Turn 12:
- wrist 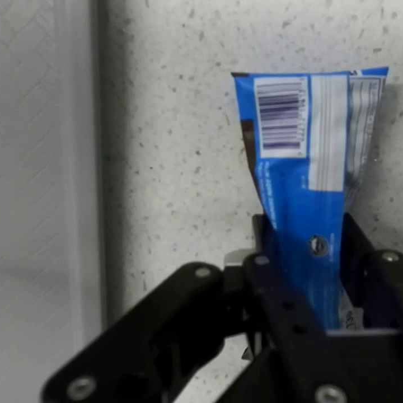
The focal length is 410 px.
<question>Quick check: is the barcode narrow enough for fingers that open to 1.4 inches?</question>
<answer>yes</answer>
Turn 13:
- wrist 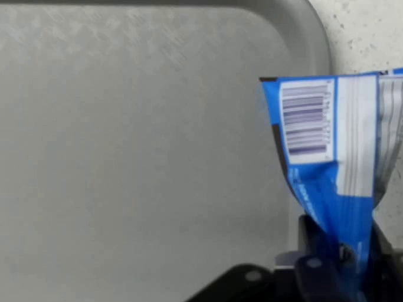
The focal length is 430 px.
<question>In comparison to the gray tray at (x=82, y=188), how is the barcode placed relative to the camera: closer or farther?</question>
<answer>closer</answer>
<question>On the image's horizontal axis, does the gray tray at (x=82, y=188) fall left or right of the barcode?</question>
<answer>left</answer>
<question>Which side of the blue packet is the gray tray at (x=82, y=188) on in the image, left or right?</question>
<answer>left</answer>
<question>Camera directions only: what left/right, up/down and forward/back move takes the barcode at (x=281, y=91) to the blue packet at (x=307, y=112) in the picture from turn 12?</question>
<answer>right 0.4 inches / down 0.3 inches / back 0.0 inches</answer>
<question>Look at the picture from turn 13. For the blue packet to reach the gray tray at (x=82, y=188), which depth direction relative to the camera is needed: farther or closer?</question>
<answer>farther</answer>
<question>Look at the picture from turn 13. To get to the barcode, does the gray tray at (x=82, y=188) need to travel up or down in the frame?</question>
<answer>up</answer>
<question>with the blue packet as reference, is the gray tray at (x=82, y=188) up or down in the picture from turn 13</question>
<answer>down</answer>
